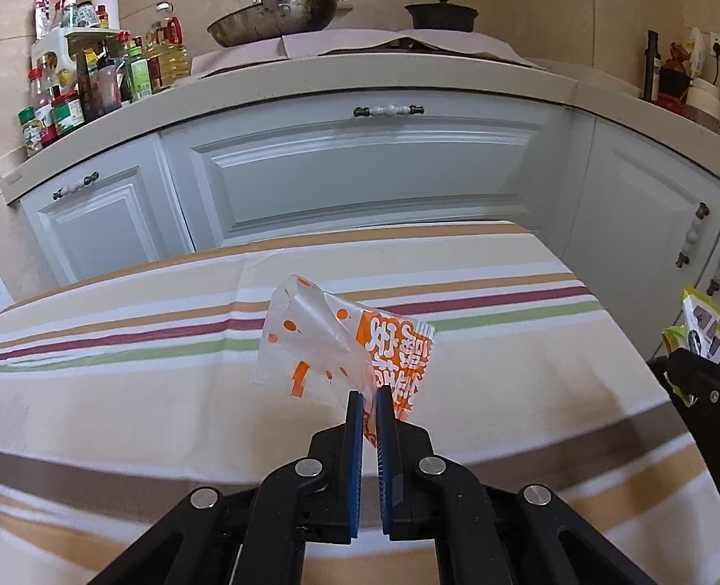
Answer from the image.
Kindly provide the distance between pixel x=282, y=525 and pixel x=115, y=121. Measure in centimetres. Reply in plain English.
Approximately 62.4 cm.

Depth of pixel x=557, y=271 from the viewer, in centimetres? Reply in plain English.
26.3 cm or so.

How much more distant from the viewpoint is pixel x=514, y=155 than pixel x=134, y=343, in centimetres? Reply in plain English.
Close to 37.0 cm.

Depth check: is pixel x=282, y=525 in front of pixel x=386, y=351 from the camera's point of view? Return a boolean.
true

